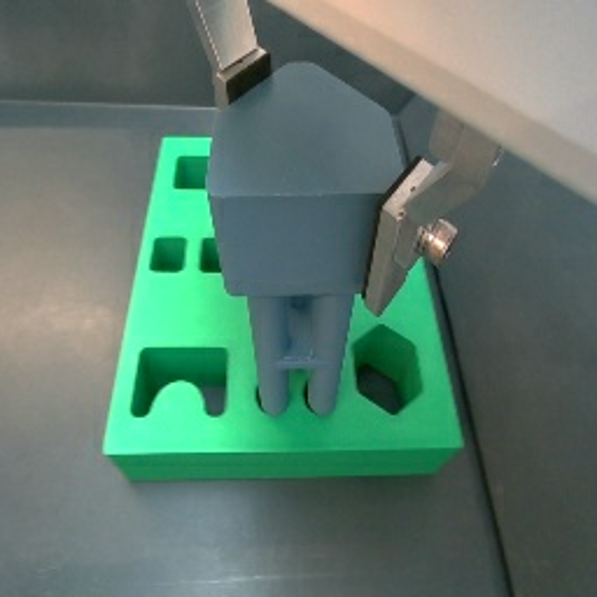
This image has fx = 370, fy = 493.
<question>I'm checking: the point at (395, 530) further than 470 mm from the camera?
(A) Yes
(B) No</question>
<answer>B</answer>
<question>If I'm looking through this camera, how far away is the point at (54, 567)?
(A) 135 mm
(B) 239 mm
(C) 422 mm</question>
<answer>B</answer>
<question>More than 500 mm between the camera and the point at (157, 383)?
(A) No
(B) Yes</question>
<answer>A</answer>
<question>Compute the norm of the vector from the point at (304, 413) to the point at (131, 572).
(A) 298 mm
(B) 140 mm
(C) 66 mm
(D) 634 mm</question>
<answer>B</answer>
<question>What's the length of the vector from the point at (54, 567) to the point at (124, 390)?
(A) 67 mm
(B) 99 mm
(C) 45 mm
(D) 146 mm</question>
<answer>B</answer>
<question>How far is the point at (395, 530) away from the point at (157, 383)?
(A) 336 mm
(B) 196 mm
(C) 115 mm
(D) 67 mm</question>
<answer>B</answer>
